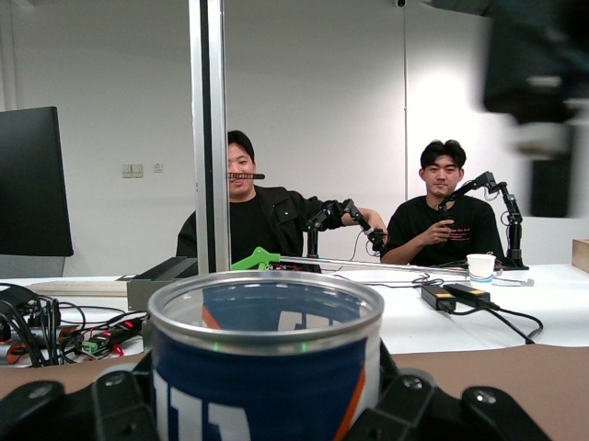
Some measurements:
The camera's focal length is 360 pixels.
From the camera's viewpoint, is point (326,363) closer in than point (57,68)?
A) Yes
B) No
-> A
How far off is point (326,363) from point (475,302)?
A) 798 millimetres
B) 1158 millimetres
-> A
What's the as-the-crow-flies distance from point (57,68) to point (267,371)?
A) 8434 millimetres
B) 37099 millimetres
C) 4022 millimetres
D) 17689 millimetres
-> C
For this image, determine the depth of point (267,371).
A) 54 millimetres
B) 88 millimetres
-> B
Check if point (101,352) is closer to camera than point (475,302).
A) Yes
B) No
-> A
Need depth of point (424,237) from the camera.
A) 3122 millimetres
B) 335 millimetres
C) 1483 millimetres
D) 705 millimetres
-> C
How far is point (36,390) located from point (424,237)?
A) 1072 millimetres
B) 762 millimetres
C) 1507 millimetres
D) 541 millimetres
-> C
